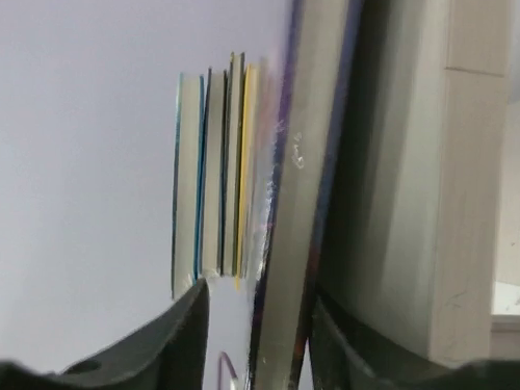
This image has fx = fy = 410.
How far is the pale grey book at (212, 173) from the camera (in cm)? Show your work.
Real size ≈ 20.8 cm
Edges: (210, 276), (216, 71)
Apparent size = √((216 - 210)² + (276 - 71)²) = 205 px
Distance from the camera = focal length × real size / apparent size = 410 × 20.8 / 205 = 41.6 cm
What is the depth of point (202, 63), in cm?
63.2
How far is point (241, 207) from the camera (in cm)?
38.0
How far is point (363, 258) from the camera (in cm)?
12.5
